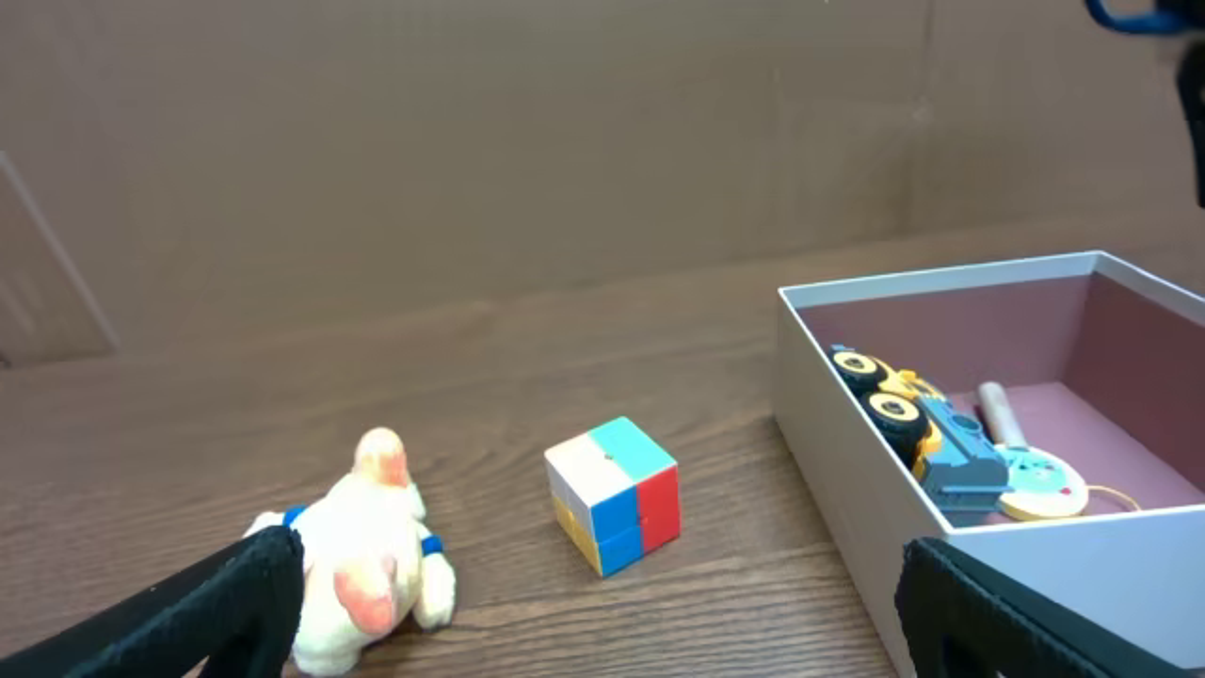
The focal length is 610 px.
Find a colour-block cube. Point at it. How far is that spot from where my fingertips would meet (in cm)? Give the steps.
Where the fingertips would meet: at (597, 557), depth: about 9.5 cm
Colour-block cube: at (612, 471), depth: about 29.1 cm
Ahead = object depth - fingertip depth = 29.1 - 9.5 = 19.6 cm
Right of the fingertips: about 0.5 cm
Down from the fingertips: about 2.9 cm
Total distance = sqrt(ahead^2 + right^2 + down^2) = sqrt(19.6^2 + 0.5^2 + 2.9^2) = 19.8 cm
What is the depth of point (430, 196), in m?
0.557
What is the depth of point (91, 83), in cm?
48.1
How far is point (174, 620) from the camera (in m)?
0.067
